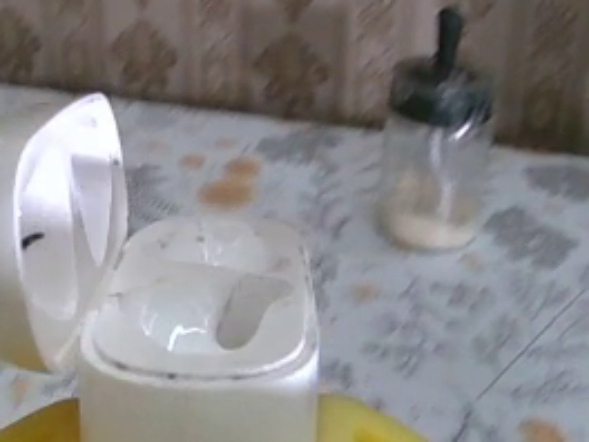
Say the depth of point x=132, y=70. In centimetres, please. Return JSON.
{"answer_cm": 80.3}
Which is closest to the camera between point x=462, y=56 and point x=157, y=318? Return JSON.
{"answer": "point x=157, y=318"}
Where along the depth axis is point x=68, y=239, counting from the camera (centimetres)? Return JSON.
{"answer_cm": 7.9}
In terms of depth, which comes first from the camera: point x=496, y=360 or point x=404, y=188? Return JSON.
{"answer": "point x=496, y=360"}
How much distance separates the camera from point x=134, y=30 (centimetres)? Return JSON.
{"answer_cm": 78.1}
